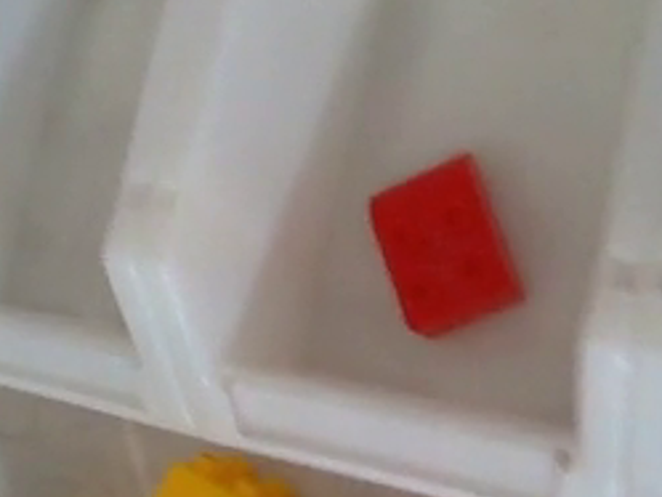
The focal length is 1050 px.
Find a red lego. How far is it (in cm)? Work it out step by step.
Location: (434, 221)
Opposite edges: (416, 177), (469, 319)
Size in the image = √((469 − 416)² + (319 − 177)²) = 152 px
Physical size ≈ 4.4 cm
Depth = focal length × physical size / size in the image = 1050 × 4.4 / 152 = 30.4 cm
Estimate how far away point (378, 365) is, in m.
0.310
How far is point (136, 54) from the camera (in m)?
0.360
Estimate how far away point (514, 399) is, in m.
0.294
